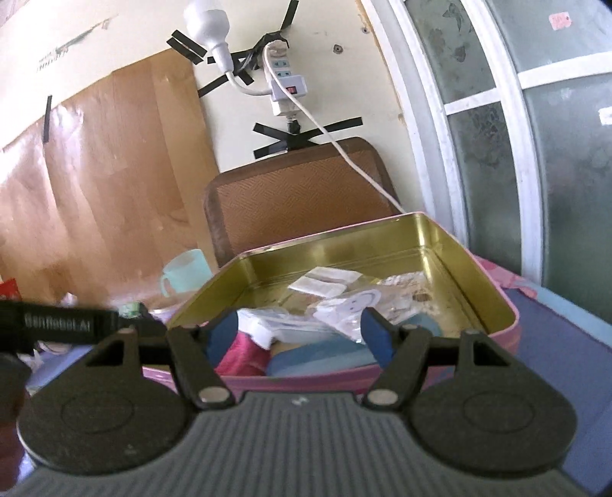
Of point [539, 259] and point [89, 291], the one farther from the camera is point [89, 291].
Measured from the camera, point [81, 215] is 0.494 metres away.
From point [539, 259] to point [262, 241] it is 0.464 metres.
